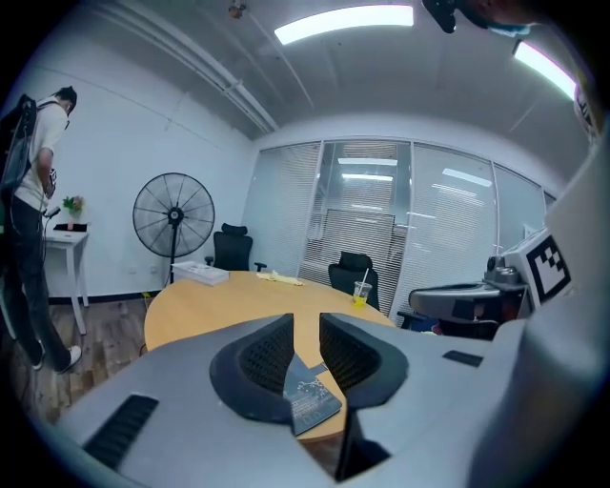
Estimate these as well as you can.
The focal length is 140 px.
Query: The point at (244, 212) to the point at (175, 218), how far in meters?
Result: 1.08 m
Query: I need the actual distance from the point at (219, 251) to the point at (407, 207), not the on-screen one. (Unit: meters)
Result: 2.17 m
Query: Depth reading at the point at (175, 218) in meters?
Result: 1.06 m
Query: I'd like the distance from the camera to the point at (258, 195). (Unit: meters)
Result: 1.99 m
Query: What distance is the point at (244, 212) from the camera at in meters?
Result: 2.08 m
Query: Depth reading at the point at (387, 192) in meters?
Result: 1.37 m
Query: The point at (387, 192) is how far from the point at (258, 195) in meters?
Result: 1.69 m
